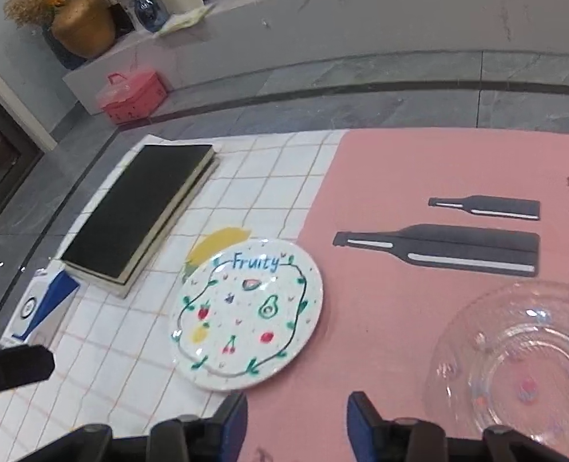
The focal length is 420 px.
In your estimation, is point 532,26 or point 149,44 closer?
point 532,26

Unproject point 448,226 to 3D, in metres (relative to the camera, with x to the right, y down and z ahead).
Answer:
(0.138, -0.007, 0.346)

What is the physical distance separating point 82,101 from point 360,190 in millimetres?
2294

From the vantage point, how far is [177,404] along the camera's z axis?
1.108 ft

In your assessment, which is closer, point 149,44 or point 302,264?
point 302,264

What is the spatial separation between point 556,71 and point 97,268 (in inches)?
50.89

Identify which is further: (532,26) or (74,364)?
(532,26)

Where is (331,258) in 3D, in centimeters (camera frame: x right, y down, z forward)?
(4.0, 2.4, 37.2)

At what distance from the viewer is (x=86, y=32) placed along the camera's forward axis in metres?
1.820

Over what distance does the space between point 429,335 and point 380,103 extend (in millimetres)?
1044

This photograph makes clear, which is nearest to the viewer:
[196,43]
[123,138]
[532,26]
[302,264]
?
[302,264]

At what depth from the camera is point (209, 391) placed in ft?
1.099

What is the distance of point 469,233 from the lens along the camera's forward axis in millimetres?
334

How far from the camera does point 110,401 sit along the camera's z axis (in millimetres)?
368

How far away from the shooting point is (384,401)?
10.72 inches

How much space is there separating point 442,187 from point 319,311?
6.48 inches

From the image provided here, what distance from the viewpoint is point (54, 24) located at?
1.760m

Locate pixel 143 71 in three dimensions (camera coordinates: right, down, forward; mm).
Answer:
(-647, -759, 1838)

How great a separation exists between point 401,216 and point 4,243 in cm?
202.0

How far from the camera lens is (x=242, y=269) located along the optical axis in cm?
39.9

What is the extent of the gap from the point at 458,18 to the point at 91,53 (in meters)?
1.725

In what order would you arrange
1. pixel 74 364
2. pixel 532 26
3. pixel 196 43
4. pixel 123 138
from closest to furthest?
pixel 74 364 → pixel 532 26 → pixel 196 43 → pixel 123 138

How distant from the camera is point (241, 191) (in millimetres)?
487
